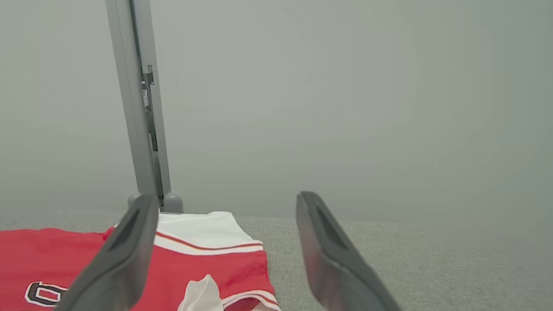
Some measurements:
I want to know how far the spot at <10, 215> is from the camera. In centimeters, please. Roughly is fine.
I'd say 39 centimeters.
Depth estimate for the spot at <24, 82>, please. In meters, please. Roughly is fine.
The depth is 0.60 meters.
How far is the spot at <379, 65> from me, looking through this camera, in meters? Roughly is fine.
About 0.59 meters.
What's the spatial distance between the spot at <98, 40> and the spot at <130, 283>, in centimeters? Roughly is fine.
It's about 62 centimeters.
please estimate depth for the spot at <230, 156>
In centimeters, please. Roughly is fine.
Roughly 66 centimeters.
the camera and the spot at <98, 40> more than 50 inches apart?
no
